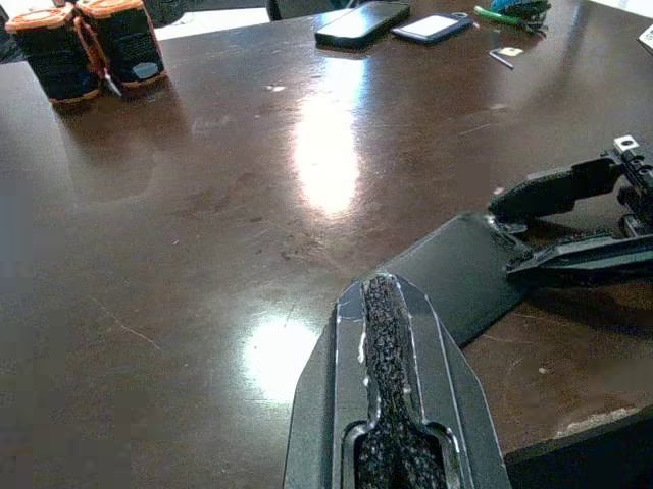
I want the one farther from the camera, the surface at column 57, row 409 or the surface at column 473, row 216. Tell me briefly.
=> the surface at column 473, row 216
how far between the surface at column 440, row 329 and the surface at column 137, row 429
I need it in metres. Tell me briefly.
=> Roughly 0.155 m.
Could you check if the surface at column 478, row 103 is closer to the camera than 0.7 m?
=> Yes
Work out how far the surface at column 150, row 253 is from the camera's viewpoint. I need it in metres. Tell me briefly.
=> I'd estimate 0.268 m.
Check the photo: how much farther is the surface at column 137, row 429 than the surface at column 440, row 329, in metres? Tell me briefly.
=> Roughly 0.095 m farther from the camera.
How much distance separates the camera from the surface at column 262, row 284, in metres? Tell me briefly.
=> Its depth is about 0.239 m.
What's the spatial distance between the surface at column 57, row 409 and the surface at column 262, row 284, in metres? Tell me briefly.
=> ~0.112 m
